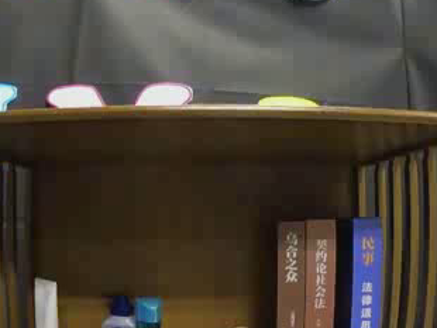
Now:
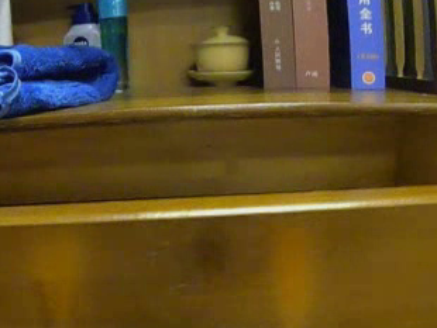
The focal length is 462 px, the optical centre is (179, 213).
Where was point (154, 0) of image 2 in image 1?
[182, 289]
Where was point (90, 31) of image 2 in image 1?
[127, 324]
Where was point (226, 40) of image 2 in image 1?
out of view
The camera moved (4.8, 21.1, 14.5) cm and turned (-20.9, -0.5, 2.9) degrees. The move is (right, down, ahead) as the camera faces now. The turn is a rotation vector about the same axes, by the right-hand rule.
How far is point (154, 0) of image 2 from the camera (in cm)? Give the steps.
Same point in image 1: (182, 289)
Lens distortion: too large to triangulate
Depth by eye ≈ 58.5 cm
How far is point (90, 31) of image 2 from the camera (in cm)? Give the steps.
Same point in image 1: (127, 324)
Lens distortion: too large to triangulate
Depth by eye ≈ 54.8 cm
